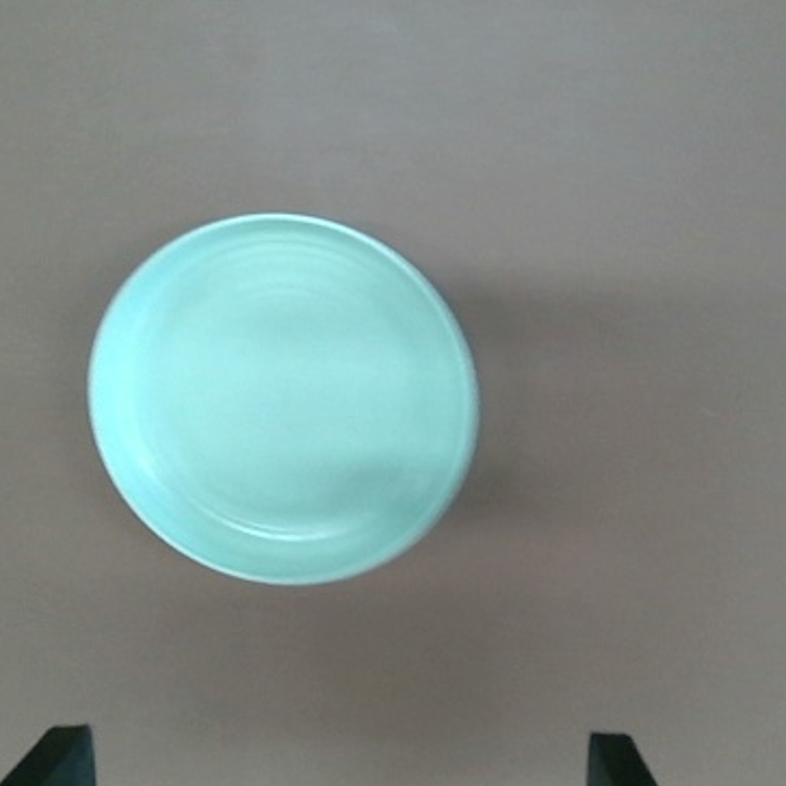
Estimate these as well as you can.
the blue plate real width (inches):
7.9
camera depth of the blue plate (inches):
17.9
